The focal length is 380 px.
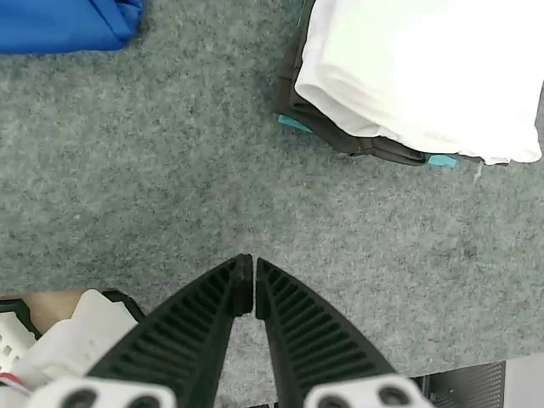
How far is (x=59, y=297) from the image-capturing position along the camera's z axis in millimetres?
220

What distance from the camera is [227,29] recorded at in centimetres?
22.5

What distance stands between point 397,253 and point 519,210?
4.62 inches

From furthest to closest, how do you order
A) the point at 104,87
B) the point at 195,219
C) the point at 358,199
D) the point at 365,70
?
the point at 358,199 > the point at 195,219 > the point at 104,87 > the point at 365,70

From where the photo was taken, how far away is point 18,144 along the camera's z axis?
0.20 meters

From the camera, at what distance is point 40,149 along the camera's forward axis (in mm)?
206

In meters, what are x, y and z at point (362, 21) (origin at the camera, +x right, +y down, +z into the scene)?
(0.039, -0.088, 0.184)

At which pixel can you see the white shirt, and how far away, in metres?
[424, 76], 0.195 metres

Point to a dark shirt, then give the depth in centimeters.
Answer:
(357, 141), 21.9 centimeters

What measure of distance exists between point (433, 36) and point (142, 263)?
0.20m

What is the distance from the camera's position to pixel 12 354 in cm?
19.6

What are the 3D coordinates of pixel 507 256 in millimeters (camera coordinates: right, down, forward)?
(188, 43, 319)

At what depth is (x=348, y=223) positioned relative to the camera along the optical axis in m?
0.27

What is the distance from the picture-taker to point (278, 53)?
23.6 cm

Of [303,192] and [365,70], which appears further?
[303,192]

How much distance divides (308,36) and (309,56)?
1.5cm

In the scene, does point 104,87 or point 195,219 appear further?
point 195,219

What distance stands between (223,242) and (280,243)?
0.126 feet

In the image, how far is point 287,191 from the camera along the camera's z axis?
252 millimetres
